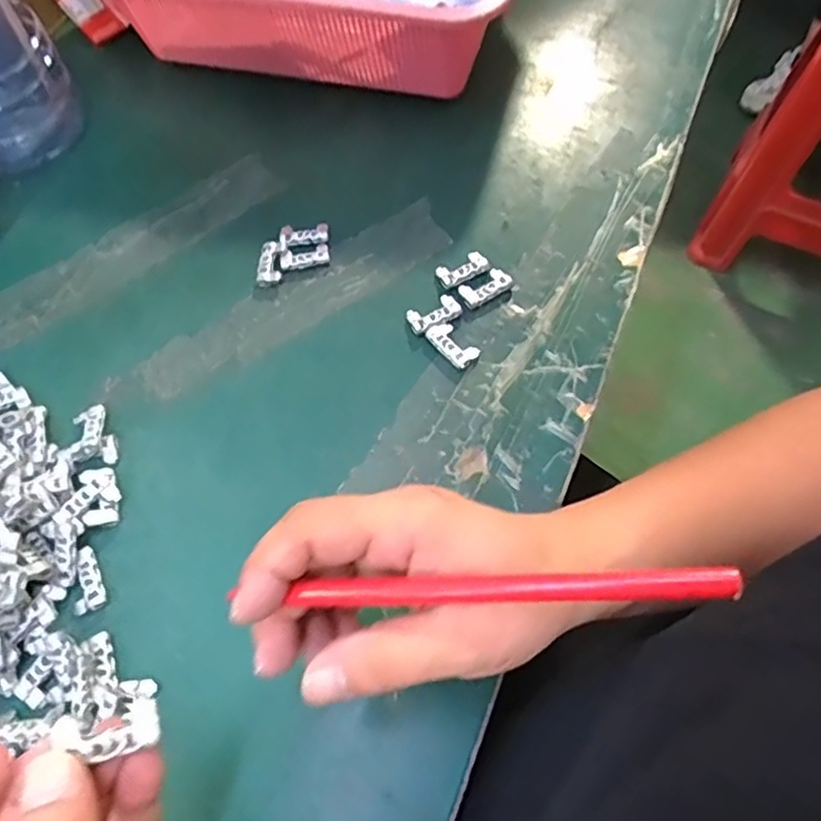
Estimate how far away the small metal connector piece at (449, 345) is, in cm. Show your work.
Edge pixels: (430, 326), (472, 364)
Physical span ≈ 3.1 cm
Span in the image = √((472 - 430)² + (364 - 326)²) = 57 px
Focal length ≈ 650 px
Distance from the camera = focal length × physical span / span in the image = 650 × 3.1 / 57 = 35.4 cm
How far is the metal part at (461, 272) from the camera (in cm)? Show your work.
Edge pixels: (438, 281), (487, 259)
Physical span ≈ 3.2 cm
Span in the image = √((487 - 438)² + (281 - 259)²) = 54 px
Distance from the camera = focal length × physical span / span in the image = 650 × 3.2 / 54 = 38.5 cm
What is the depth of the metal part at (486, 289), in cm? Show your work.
Edge pixels: (462, 301), (510, 275)
Physical span ≈ 3.2 cm
Span in the image = √((510 - 462)² + (301 - 275)²) = 55 px
Distance from the camera = focal length × physical span / span in the image = 650 × 3.2 / 55 = 37.8 cm
